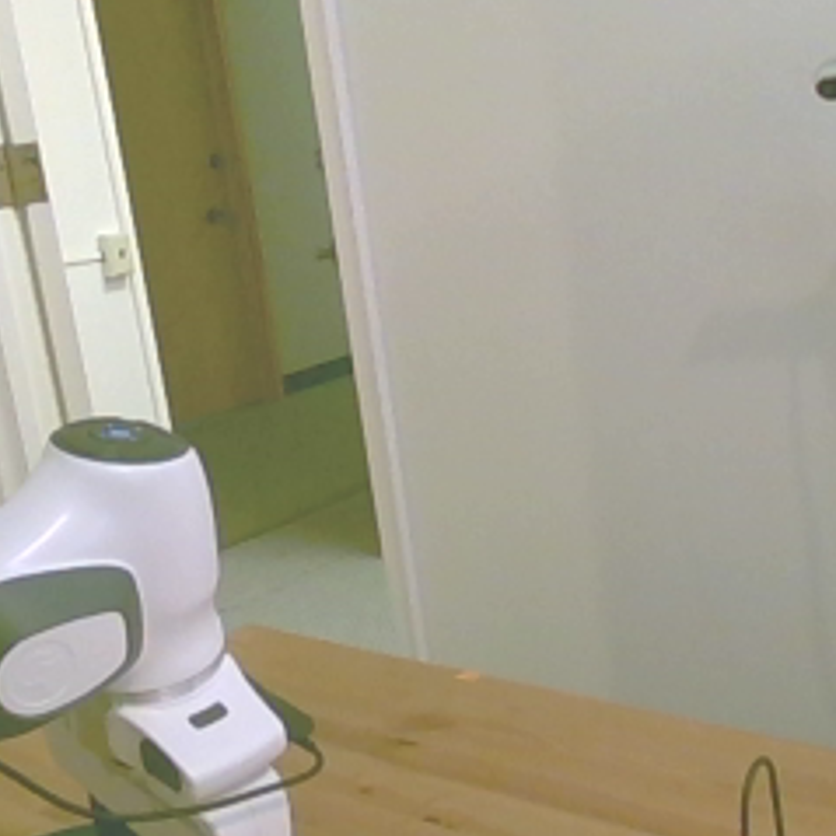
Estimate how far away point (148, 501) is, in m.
0.672
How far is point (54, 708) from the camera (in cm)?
65.0
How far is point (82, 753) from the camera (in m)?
0.818
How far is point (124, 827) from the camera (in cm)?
84.1
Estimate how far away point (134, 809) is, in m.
0.790
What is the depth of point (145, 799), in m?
0.776
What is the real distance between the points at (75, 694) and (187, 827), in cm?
13.3
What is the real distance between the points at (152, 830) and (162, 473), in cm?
23.1
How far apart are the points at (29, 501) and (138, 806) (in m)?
0.218
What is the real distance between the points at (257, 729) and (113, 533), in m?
0.137
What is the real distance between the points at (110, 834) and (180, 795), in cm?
15.2
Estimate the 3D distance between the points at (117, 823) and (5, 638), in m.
0.256
